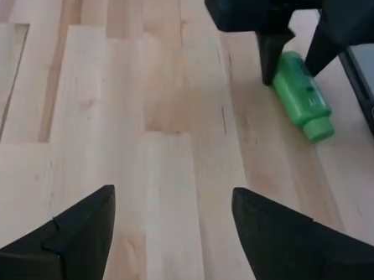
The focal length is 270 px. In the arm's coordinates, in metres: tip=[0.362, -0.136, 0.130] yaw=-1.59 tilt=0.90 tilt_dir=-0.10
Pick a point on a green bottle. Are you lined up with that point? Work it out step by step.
Green bottle: pixel (303, 96)
Where the gripper would land, going straight down: (148, 252)
Error right in the image ≈ 0.143 m
Error up in the image ≈ 0.137 m
Image right, in the arm's axes = (cos(yaw), sin(yaw)) = (cos(-1.59), sin(-1.59)) = (-0.019, -1.000)
Image up, in the arm's axes = (-sin(yaw), cos(yaw)) = (1.000, -0.019)
Move = error right × image right + error up × image up = 0.143 × (-0.019, -1.000) + 0.137 × (1.000, -0.019) = (0.134, -0.146) m
Target = tip + move = (0.362, -0.136) + (0.134, -0.146) = (0.496, -0.282) m
Length of the move = √(0.134² + (-0.146)²) = 0.198 m
Lined up (within 0.02 m)? 0.198 ≥ 0.02, so no
